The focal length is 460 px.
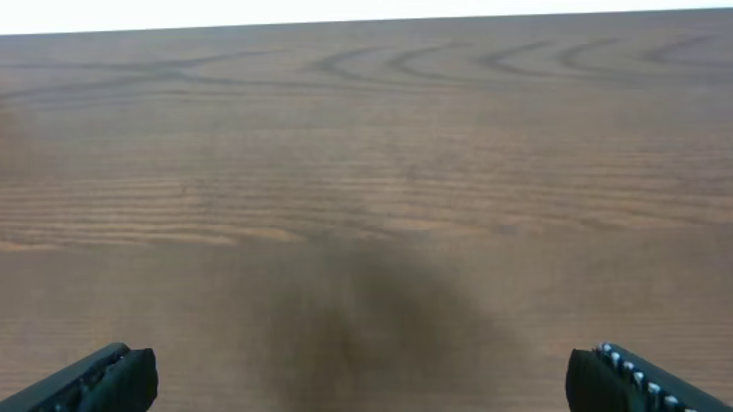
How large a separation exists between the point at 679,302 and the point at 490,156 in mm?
201

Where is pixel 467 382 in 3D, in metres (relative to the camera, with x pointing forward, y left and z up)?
(0.323, -0.071, -0.125)

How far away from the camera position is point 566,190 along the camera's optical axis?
0.428 metres

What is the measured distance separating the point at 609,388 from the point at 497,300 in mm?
281

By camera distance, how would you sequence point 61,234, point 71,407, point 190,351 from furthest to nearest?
1. point 61,234
2. point 190,351
3. point 71,407

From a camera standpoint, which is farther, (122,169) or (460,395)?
(122,169)

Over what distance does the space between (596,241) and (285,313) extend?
26.7cm

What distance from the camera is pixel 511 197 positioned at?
1.389ft

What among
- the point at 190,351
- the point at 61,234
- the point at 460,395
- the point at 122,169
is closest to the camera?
the point at 460,395

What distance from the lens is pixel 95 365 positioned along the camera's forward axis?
0.269 ft

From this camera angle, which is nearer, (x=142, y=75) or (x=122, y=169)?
(x=122, y=169)

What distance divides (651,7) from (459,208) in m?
0.442

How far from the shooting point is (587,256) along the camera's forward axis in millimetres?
383

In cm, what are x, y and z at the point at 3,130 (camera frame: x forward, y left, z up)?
(50.0, 40.0, 8.3)

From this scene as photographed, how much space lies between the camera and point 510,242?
394 millimetres

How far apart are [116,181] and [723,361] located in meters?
0.535

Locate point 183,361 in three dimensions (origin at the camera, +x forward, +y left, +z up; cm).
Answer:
(33.8, 13.6, -11.5)

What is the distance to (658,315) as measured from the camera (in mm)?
350

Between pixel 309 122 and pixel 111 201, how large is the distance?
20.9 cm

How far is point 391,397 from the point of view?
319mm

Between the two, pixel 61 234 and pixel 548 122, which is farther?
pixel 548 122

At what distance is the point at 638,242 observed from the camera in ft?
1.282

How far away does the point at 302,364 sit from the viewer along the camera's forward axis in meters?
0.334
